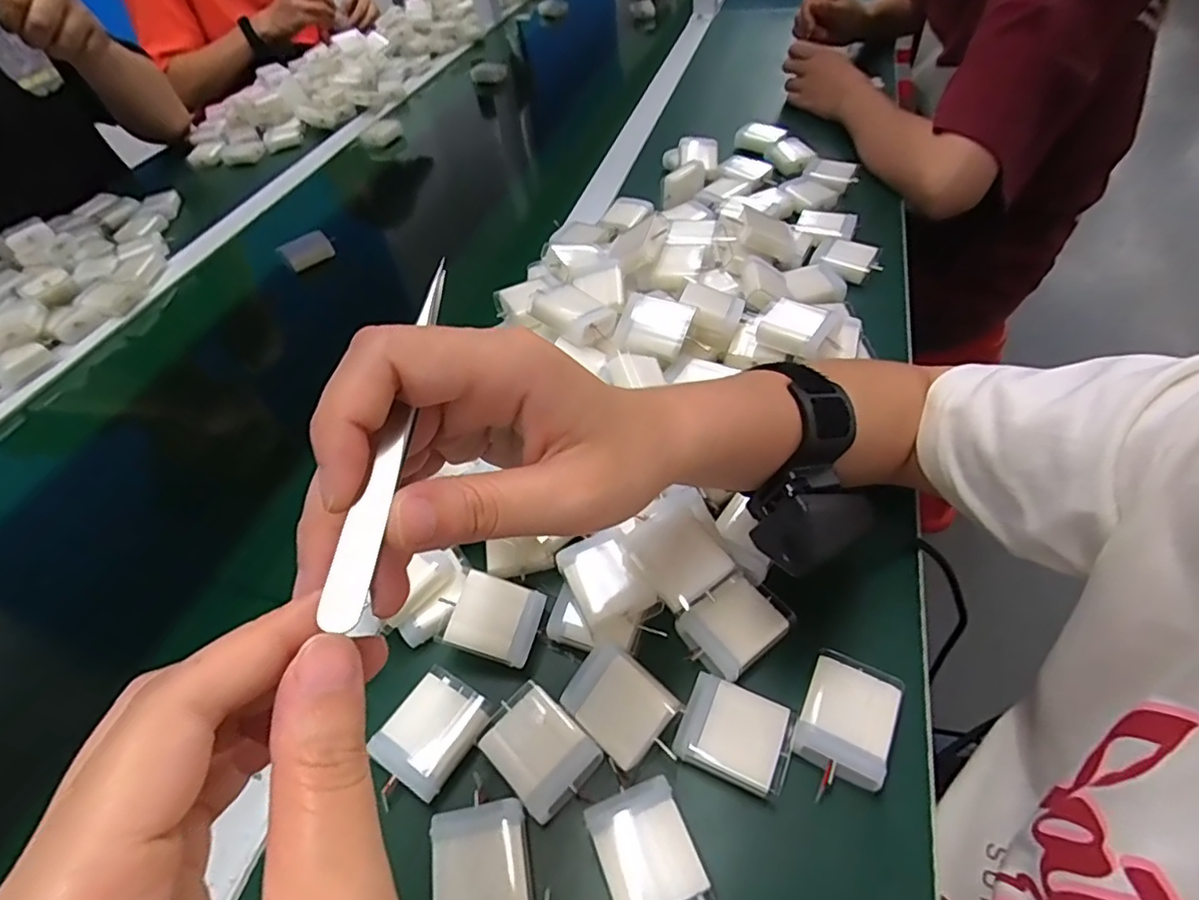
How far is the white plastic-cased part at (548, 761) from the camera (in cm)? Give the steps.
Edge pixels: (502, 704), (580, 785)
Real size ~ 5.5 cm
Apparent size = sqrt((580 - 502)**2 + (785 - 704)**2) = 112 px
Focal length ~ 600 px
Distance from the camera = focal length * real size / apparent size = 600 * 5.5 / 112 = 29.5 cm
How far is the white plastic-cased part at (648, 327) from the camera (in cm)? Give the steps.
Edge pixels: (619, 318), (684, 341)
Real size ~ 4.9 cm
Apparent size = sqrt((684 - 619)**2 + (341 - 318)**2) = 69 px
Distance from the camera = focal length * real size / apparent size = 600 * 4.9 / 69 = 42.6 cm
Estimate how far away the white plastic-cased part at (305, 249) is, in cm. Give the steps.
Edge pixels: (285, 261), (330, 241)
Real size ~ 5.4 cm
Apparent size = sqrt((330 - 285)**2 + (261 - 241)**2) = 49 px
Distance from the camera = focal length * real size / apparent size = 600 * 5.4 / 49 = 66.1 cm
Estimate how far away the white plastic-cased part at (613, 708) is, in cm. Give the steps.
Edge pixels: (579, 667), (657, 738)
Real size ~ 5.2 cm
Apparent size = sqrt((657 - 579)**2 + (738 - 667)**2) = 105 px
Distance from the camera = focal length * real size / apparent size = 600 * 5.2 / 105 = 29.7 cm
